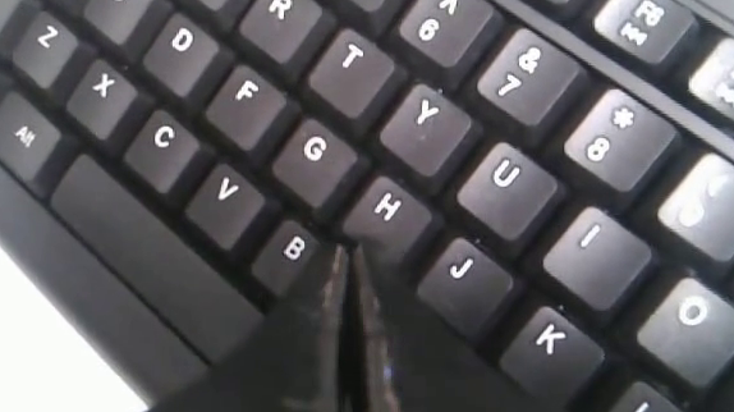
Input: Give the horizontal offset in the image from the fingertips to the keyboard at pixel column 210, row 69. Use inches. A rough figure will do. Write numbers in words.
Output: one inch to the left
Input: Is the gripper going to be short of the keyboard even after moving 0.7 inches in the direction it points? (Y/N)
Output: Y
